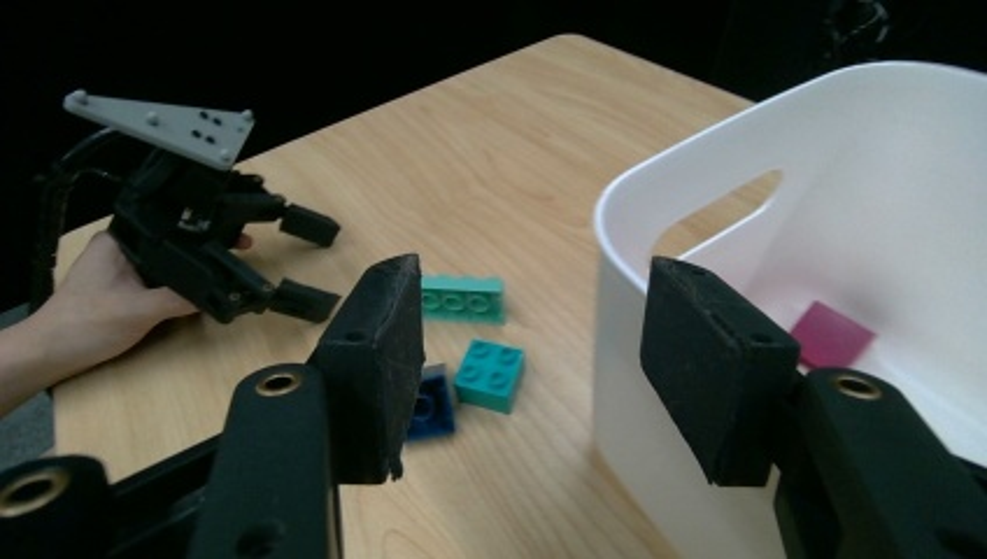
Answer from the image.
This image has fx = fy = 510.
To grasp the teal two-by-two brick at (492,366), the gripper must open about 3 centimeters.
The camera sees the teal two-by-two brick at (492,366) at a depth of 28 centimeters.
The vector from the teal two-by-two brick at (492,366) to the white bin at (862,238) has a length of 20 centimeters.
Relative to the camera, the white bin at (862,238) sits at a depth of 25 centimeters.
